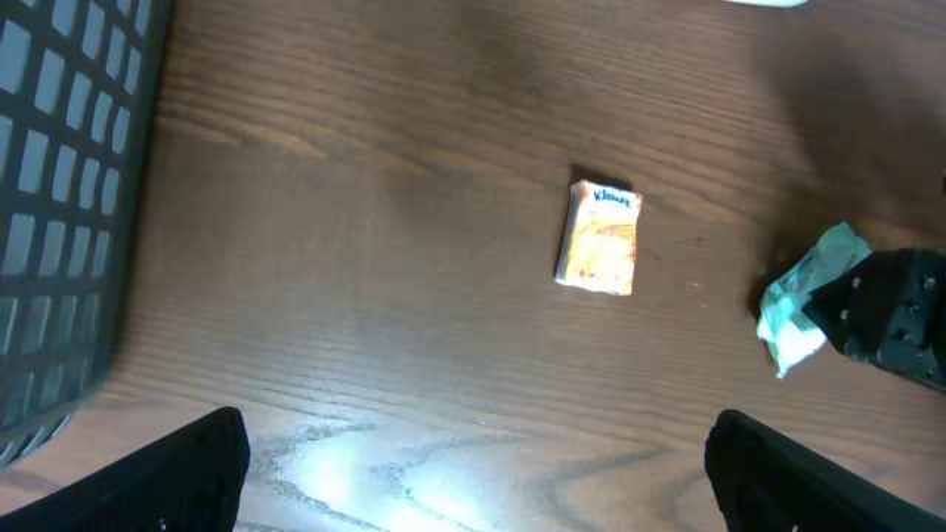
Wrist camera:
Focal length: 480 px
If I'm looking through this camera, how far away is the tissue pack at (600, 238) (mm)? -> 333 millimetres
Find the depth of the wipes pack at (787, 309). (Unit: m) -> 0.356 metres
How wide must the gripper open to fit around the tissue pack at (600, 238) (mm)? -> 50 millimetres
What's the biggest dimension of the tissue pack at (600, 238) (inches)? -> 2.9 inches
